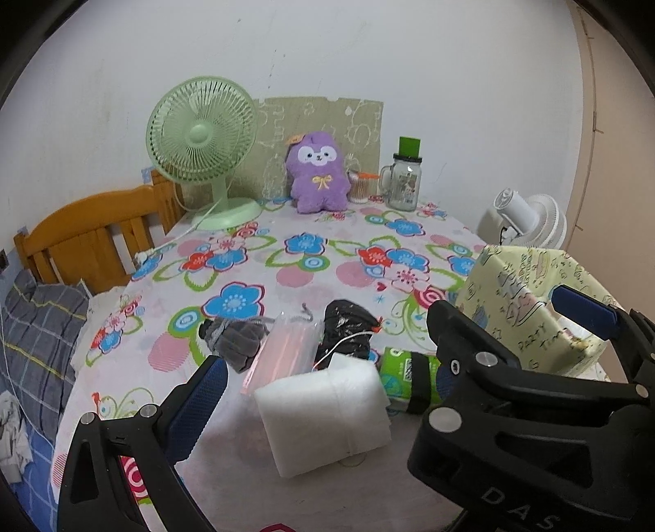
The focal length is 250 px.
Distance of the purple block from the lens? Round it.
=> not visible
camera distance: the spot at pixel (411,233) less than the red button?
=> not in this picture
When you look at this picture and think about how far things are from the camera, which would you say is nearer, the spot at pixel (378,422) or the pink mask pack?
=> the spot at pixel (378,422)
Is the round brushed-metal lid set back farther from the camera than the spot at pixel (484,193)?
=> no round brushed-metal lid in this image
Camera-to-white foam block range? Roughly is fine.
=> 156 mm
